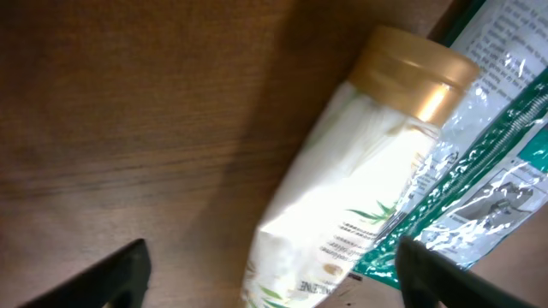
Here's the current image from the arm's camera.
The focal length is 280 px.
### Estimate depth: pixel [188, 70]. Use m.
0.141 m

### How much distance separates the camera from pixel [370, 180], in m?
0.130 m

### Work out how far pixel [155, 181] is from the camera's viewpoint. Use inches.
6.7 in

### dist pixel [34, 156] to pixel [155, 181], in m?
0.067 m

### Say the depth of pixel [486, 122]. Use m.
0.152 m

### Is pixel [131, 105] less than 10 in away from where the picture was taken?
Yep

